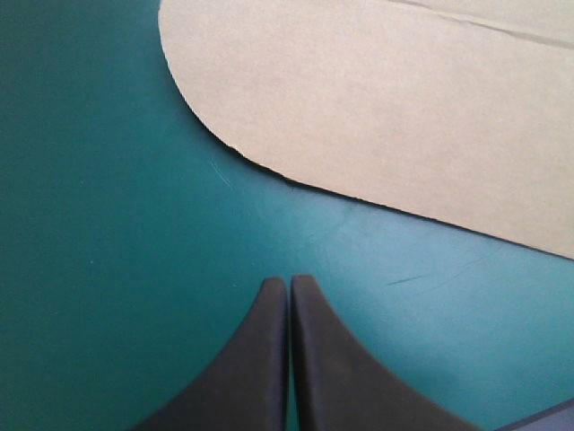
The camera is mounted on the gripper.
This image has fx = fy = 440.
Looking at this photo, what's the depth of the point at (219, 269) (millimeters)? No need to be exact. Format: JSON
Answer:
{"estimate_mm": 210}
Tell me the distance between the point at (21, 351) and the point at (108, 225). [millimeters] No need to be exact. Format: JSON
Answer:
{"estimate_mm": 70}
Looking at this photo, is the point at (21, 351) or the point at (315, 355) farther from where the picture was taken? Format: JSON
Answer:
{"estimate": "point at (21, 351)"}
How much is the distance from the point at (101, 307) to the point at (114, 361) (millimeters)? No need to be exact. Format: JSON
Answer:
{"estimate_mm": 25}
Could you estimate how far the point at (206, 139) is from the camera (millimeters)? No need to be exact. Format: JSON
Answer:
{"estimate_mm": 224}
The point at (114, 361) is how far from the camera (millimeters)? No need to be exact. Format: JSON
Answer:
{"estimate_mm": 206}
